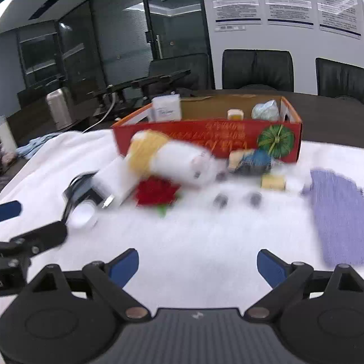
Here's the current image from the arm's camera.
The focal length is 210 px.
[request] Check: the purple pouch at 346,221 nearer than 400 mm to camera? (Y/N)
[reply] Y
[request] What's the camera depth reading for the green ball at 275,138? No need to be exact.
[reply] Approx. 282 mm
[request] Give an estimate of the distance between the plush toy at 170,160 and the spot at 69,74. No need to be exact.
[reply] Approx. 4622 mm
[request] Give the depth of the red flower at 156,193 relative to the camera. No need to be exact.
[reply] Approx. 258 mm
